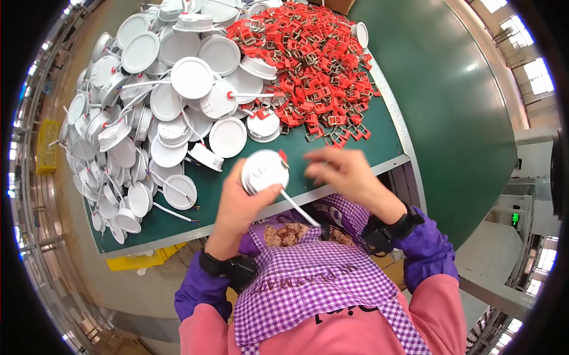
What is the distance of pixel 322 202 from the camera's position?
0.452 meters

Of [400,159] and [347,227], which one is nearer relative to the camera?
[400,159]

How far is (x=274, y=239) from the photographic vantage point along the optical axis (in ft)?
1.214

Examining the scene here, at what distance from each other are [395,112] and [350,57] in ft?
0.570

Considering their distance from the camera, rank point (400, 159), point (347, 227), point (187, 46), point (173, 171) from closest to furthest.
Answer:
point (187, 46) → point (173, 171) → point (400, 159) → point (347, 227)

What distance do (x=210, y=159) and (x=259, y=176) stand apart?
0.310ft

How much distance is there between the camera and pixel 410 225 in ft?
0.764

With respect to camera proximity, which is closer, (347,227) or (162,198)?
(162,198)

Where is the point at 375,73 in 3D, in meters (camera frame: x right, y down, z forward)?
(0.215, -0.251, 0.360)

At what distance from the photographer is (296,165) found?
35.2cm

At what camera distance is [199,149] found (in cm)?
27.5

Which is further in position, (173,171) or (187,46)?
(173,171)

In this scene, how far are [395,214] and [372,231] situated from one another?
0.171ft

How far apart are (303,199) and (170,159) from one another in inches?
9.88

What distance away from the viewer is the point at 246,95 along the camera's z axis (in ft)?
0.904

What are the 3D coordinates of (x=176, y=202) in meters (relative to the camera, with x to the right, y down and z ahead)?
(-0.215, 0.053, 0.299)

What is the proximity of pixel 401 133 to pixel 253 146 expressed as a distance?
1.099 ft

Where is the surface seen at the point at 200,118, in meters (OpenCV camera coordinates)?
(-0.158, -0.102, 0.290)

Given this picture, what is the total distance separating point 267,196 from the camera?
24.3 centimetres

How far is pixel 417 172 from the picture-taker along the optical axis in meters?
0.369

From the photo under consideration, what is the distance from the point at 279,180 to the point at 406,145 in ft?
1.045

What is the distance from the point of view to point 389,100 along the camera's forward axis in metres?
0.357

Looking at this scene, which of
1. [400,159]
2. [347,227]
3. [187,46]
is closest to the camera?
[187,46]
